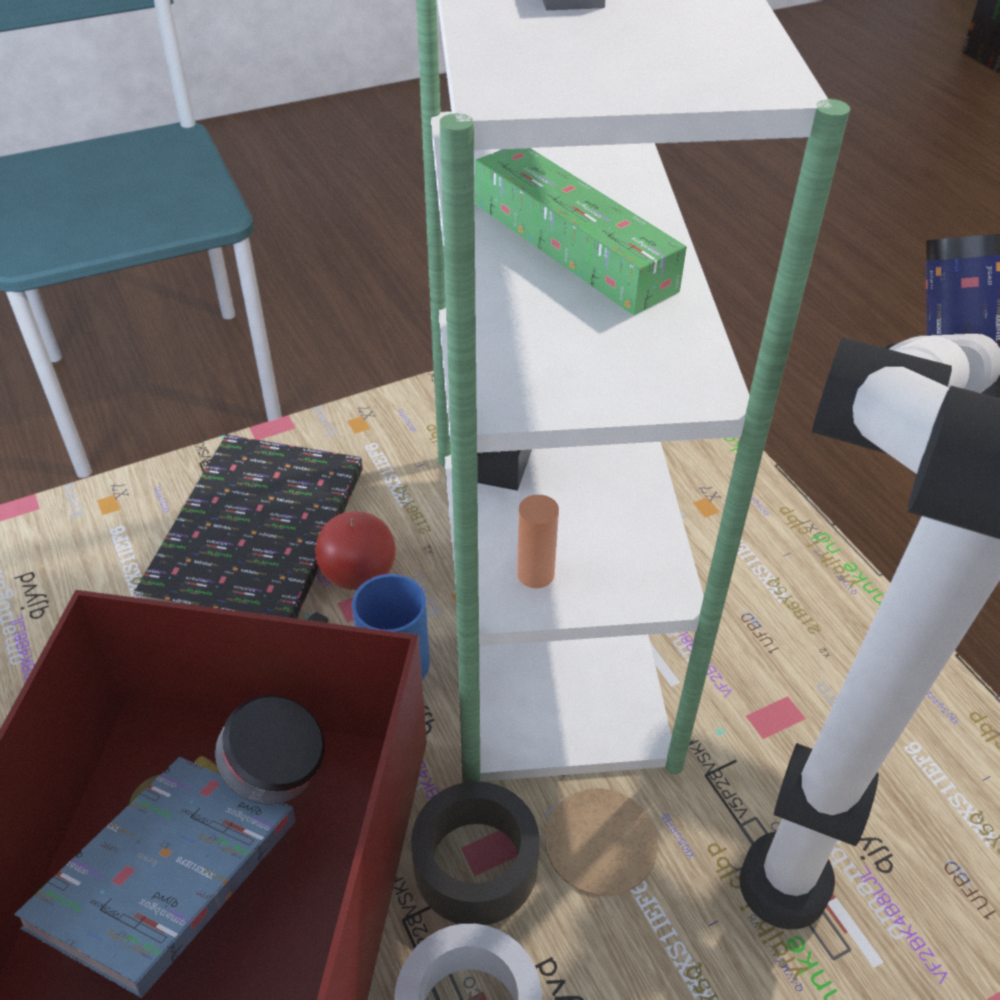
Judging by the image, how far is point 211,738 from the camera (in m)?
1.029

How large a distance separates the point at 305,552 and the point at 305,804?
0.286 m

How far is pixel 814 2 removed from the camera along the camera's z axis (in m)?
3.667

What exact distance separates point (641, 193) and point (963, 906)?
656mm

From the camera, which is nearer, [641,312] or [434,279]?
[641,312]

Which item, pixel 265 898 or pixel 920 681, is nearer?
pixel 920 681

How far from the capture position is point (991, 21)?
10.751ft

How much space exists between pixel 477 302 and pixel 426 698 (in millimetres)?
441

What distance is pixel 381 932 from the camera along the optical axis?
90.0 cm

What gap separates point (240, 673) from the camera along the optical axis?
3.231 ft

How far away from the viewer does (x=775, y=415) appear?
2247 millimetres

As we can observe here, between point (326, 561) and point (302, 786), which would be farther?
point (326, 561)

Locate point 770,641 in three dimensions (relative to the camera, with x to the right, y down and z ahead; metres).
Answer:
(0.276, 0.144, 1.115)

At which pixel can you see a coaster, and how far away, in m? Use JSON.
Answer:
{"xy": [601, 842], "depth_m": 0.960}

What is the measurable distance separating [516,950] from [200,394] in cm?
166.4

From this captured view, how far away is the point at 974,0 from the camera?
12.101 ft

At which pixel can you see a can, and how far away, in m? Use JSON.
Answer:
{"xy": [270, 749], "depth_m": 0.886}

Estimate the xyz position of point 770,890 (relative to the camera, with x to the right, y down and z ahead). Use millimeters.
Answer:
(222, 321, 899)

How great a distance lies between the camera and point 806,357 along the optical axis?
93.58 inches
